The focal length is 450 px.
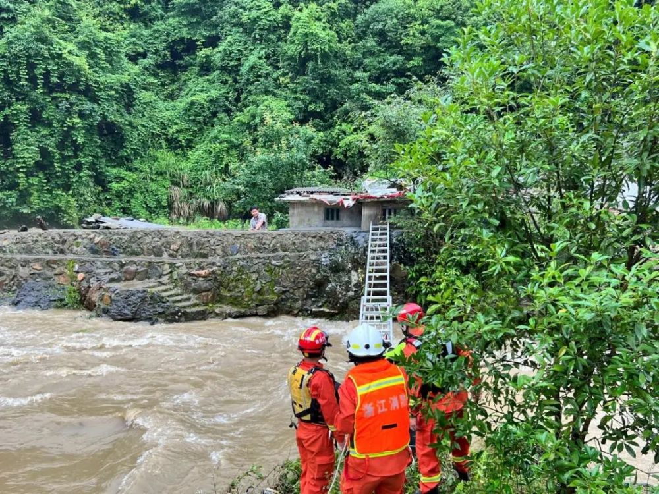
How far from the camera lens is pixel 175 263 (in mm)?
12836

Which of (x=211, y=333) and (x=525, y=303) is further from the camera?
(x=211, y=333)

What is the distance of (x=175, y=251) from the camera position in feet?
43.9

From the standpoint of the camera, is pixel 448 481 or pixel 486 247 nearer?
pixel 486 247

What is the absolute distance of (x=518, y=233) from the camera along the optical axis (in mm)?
2549

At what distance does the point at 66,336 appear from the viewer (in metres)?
10.3

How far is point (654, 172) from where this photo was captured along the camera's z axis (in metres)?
2.20

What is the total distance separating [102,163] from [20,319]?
10.0 m

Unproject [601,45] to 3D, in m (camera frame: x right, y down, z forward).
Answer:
(1.33, -0.99, 2.22)

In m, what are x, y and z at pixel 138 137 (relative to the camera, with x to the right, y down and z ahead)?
(-8.92, -5.13, 21.16)

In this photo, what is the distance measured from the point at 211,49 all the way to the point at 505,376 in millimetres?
26651

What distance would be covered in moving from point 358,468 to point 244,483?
7.74 ft

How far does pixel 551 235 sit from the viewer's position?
2527 mm

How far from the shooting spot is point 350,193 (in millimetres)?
14750

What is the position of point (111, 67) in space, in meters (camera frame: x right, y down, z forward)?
(-9.86, -8.10, 20.42)

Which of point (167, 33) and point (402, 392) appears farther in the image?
point (167, 33)

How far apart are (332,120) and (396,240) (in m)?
11.1

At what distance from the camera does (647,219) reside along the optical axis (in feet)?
7.49

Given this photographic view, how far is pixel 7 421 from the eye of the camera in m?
6.28

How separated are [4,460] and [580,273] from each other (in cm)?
641

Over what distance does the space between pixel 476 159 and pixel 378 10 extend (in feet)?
78.1

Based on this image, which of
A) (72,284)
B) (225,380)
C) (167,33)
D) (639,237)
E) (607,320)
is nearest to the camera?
(607,320)

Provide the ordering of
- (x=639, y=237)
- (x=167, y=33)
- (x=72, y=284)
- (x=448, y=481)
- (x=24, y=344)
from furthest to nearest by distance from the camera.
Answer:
(x=167, y=33) → (x=72, y=284) → (x=24, y=344) → (x=448, y=481) → (x=639, y=237)
